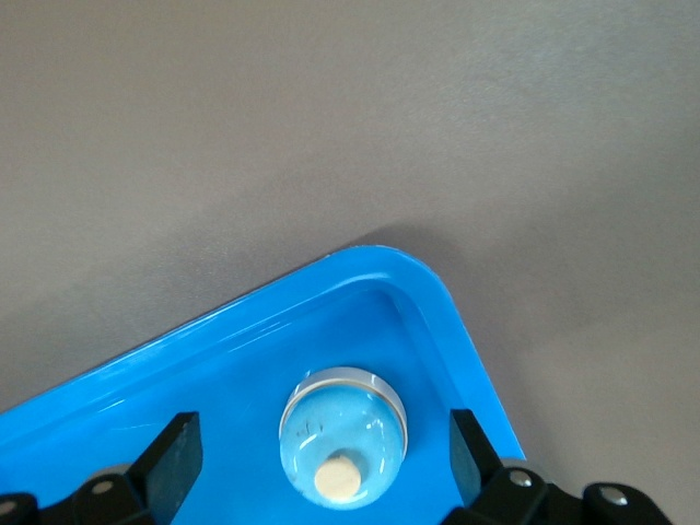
object width the blue bell: 2.4 in
